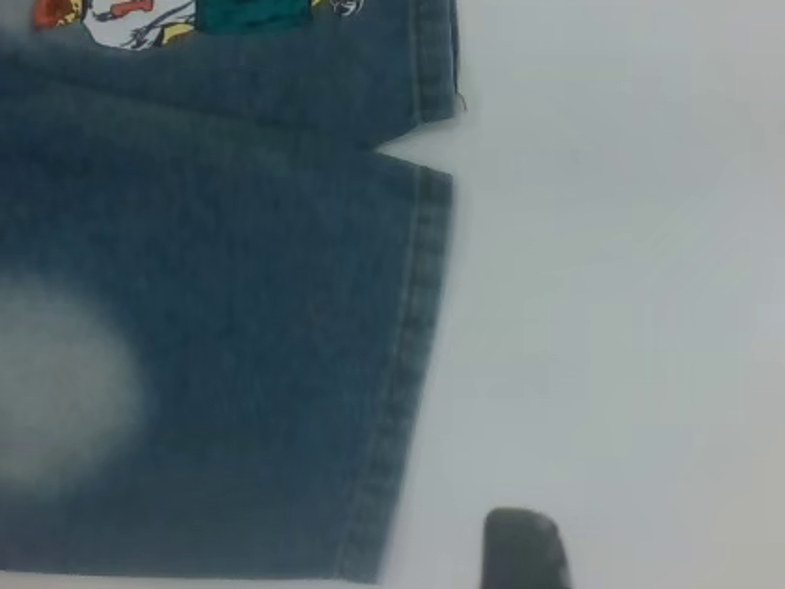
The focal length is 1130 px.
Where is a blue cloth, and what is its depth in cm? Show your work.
Pixel: (114, 338)
Endpoints: (109, 574), (125, 100)
Size in the image = sqrt((125 - 109)^2 + (574 - 100)^2) = 474 px
Actual size: about 22.0 cm
Distance = focal length * actual size / size in the image = 1130 * 22.0 / 474 = 52.4 cm
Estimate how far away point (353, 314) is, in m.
0.505
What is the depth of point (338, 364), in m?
0.499
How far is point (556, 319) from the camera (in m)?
0.494
